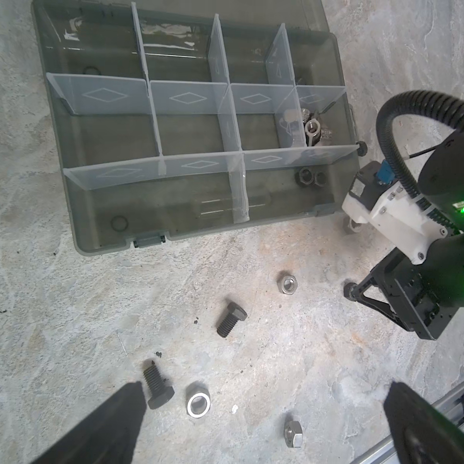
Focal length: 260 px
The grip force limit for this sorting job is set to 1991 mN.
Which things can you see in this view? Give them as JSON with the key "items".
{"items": ["grey-green organizer case with dividers", "dark bolts", "silver nuts", "black and white mechanical device with a ribbed black hose"]}

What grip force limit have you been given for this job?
The grip force limit is 1991 mN.

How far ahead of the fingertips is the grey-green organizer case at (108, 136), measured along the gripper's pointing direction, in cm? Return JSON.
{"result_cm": 22.0}

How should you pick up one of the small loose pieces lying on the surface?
Close your fingers gently on opposite sides of it and lift straight up so it doesn't slip or roll away.

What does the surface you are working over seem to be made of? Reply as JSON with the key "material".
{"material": "stone or concrete, or something finished to look like it"}

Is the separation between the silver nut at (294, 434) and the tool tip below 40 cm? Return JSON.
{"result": true}

